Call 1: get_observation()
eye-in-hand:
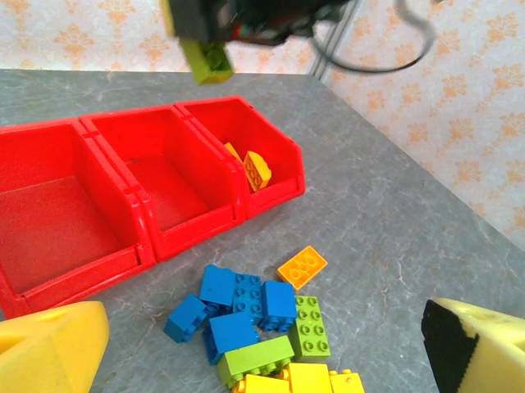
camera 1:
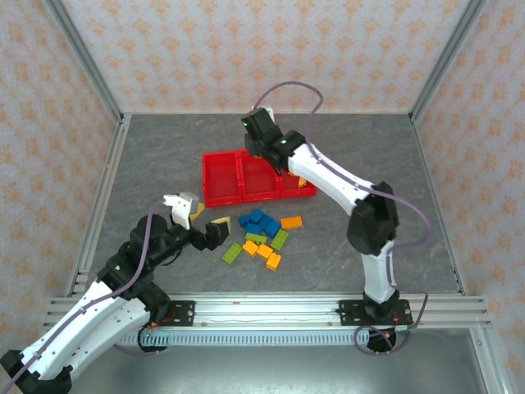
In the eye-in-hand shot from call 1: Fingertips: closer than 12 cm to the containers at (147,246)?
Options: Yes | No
No
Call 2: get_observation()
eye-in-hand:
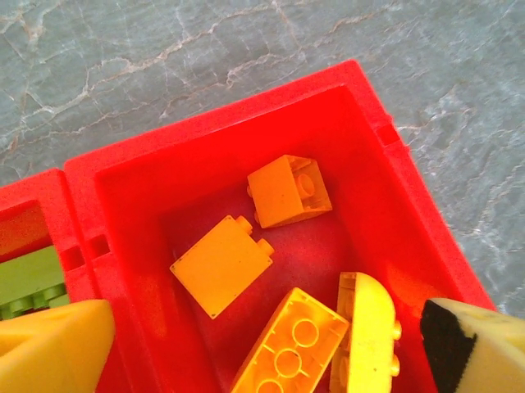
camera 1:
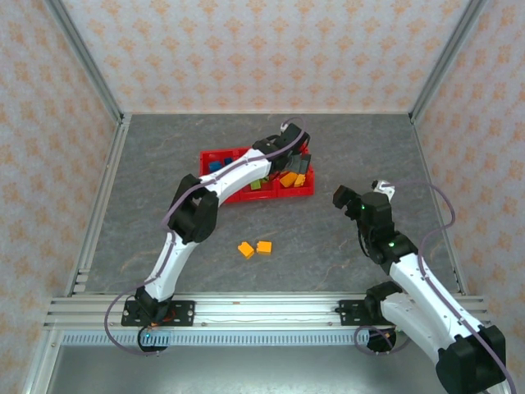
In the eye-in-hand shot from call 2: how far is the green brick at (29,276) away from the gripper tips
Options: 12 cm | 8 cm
12 cm
